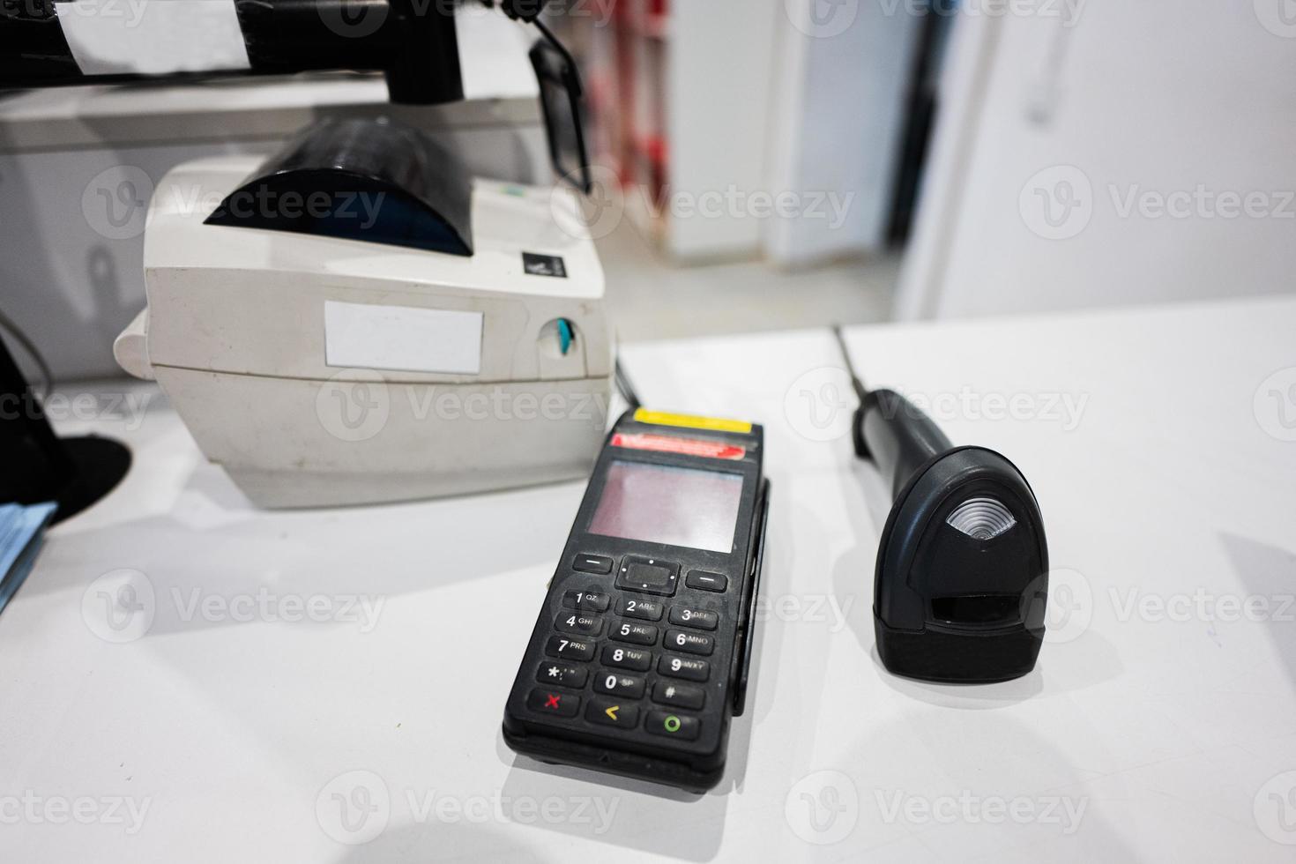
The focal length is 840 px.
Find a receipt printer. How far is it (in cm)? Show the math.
Location: (371, 323)
Opposite edges: (145, 276), (608, 366)
Span in the image = √((608 - 145)² + (366 - 276)²) = 472 px
True span ≈ 20.6 cm
Depth = focal length · true span / span in the image = 840 · 20.6 / 472 = 36.7 cm
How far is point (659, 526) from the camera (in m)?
0.339
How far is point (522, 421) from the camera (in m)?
0.392
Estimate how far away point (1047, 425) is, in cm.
44.9
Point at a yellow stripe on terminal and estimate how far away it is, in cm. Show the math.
Location: (691, 421)
Opposite edges: (636, 414), (750, 428)
Span in the image = √((750 - 636)² + (428 - 414)²) = 115 px
True span ≈ 5.4 cm
Depth = focal length · true span / span in the image = 840 · 5.4 / 115 = 39.4 cm
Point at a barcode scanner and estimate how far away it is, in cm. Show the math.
Location: (950, 548)
Opposite edges: (838, 328), (992, 681)
Span in the image = √((992 - 838)² + (681 - 328)²) = 385 px
True span ≈ 14.1 cm
Depth = focal length · true span / span in the image = 840 · 14.1 / 385 = 30.8 cm
